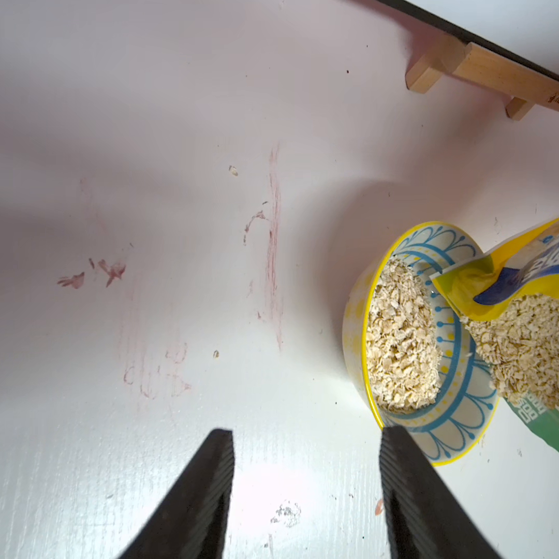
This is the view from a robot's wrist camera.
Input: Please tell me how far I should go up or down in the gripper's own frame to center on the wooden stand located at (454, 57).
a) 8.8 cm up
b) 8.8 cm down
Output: a
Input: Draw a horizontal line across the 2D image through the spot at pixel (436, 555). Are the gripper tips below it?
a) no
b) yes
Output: a
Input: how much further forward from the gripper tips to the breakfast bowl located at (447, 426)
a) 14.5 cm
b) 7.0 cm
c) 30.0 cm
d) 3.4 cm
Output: b
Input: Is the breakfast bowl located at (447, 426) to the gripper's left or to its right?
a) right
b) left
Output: a
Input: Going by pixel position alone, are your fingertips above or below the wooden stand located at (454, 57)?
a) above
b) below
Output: b
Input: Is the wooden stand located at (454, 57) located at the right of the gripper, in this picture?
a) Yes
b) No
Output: a
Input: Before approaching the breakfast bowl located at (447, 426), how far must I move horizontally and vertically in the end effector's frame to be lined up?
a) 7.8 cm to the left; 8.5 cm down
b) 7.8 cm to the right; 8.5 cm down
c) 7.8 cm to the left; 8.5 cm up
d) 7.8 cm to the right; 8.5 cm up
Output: b
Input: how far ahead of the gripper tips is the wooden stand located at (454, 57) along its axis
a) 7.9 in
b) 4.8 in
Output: a
